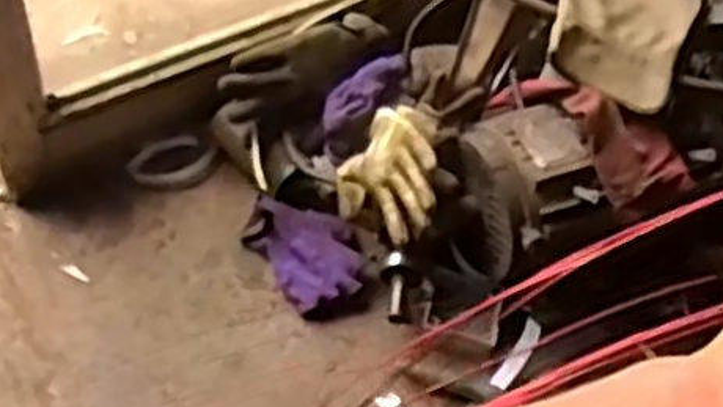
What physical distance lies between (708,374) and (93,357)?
0.817 meters

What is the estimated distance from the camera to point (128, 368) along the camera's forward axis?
3.437 ft

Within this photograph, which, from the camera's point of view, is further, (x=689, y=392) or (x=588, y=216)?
(x=588, y=216)

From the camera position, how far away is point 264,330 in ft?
3.506

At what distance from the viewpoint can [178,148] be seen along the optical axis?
1.165 m

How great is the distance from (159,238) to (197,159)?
0.344ft

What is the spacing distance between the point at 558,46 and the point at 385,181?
21.1 centimetres

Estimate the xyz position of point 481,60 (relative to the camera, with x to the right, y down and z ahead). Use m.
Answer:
(0.120, -0.144, 1.056)

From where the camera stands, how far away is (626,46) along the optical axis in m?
1.006

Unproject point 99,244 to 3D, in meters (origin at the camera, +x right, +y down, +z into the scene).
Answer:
(-0.273, 0.042, 1.106)

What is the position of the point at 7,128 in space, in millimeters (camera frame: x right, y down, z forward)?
(-344, -74, 1019)

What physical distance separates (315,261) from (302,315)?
55 mm

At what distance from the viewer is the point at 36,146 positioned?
42.20 inches

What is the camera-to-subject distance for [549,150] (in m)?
1.007

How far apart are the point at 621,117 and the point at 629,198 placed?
7.6 cm

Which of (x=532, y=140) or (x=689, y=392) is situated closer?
(x=689, y=392)

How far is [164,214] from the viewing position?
3.673ft

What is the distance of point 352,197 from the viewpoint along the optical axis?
41.69 inches

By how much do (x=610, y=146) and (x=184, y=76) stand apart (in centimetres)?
45.1

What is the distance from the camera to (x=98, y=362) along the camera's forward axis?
1044mm
